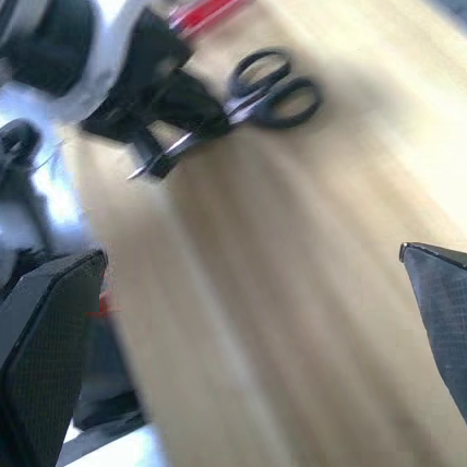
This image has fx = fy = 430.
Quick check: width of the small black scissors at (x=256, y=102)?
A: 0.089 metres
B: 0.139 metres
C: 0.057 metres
C

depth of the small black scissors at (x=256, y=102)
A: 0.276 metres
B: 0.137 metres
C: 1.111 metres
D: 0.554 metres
A

